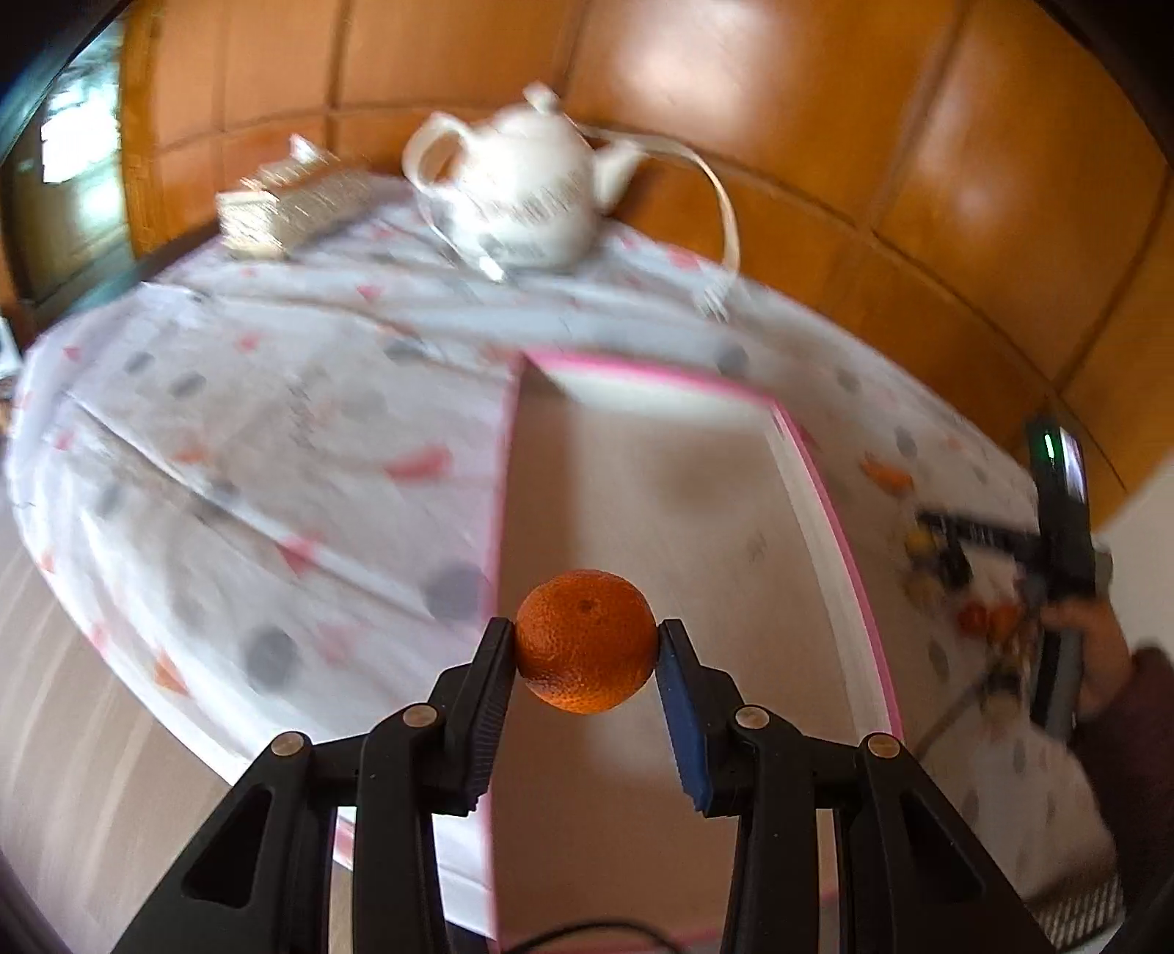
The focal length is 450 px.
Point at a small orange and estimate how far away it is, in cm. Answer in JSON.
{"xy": [585, 630], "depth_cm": 10.1}
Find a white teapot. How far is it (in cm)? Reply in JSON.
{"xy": [527, 194], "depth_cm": 32.3}
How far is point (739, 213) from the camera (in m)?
0.406
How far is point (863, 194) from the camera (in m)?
0.331
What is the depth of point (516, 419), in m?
0.258
